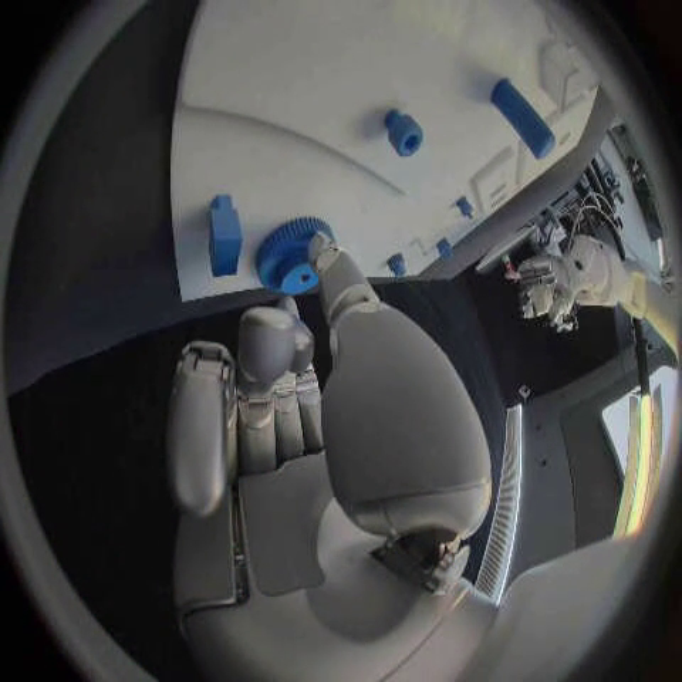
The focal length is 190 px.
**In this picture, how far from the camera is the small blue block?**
Maybe 65 millimeters.

